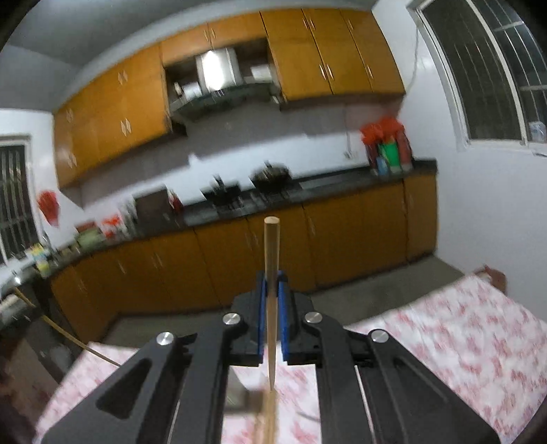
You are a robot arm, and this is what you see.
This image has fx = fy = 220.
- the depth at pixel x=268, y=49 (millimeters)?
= 1354
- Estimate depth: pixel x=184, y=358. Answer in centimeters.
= 6.4
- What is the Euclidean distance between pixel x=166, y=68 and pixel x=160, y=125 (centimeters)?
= 55.9
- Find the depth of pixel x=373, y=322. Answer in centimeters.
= 42.2
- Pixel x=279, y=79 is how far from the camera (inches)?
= 53.9
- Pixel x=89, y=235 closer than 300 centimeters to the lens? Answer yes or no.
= Yes
